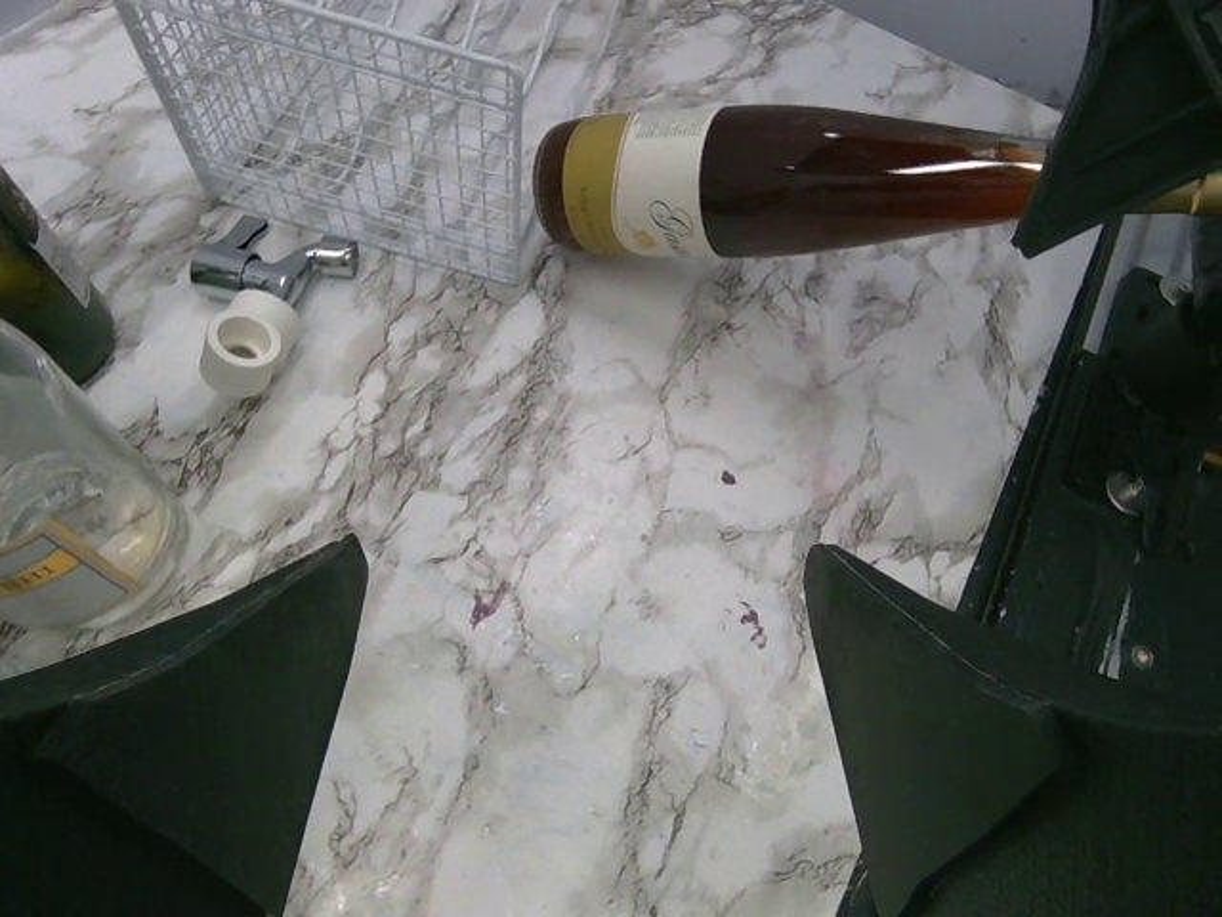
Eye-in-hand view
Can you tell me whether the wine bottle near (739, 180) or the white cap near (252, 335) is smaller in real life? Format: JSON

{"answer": "white cap"}

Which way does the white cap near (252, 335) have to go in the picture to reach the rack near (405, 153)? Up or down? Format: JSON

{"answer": "up"}

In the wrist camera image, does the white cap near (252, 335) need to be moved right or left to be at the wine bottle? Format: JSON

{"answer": "right"}

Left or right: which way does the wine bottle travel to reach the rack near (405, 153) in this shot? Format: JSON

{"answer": "left"}

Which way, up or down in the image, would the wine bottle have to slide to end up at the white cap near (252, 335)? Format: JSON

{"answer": "down"}

